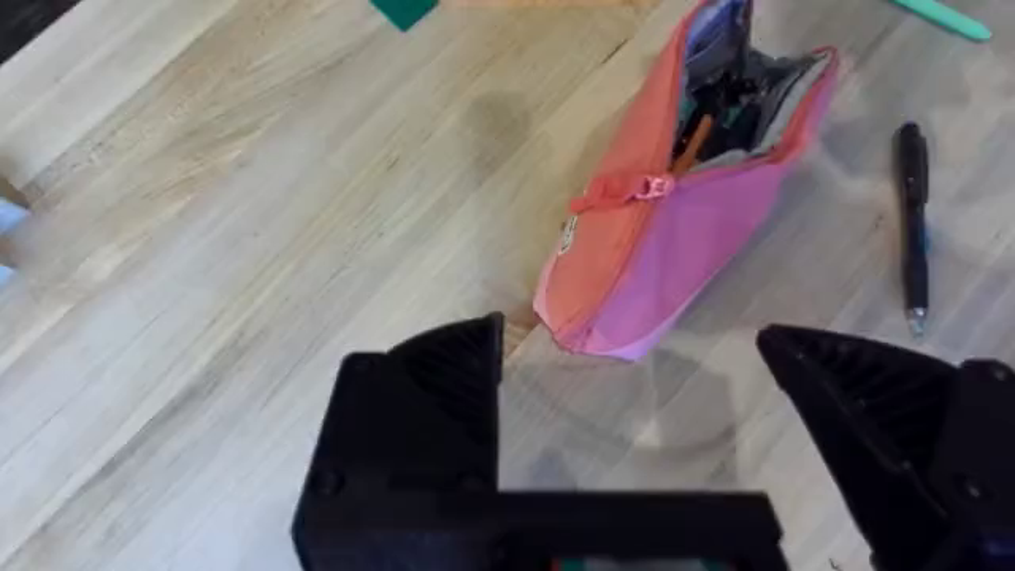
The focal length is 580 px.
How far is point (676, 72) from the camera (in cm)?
29.9
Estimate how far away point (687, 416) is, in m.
0.354
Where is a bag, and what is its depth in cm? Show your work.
Location: (727, 108)
Opposite edges: (585, 353), (761, 53)
Span in pixels = sqrt((761 - 585)^2 + (353 - 53)^2) = 348 px
True span: about 22.3 cm
Distance = focal length * true span / span in pixels = 580 * 22.3 / 348 = 37.2 cm
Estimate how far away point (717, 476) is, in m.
0.346
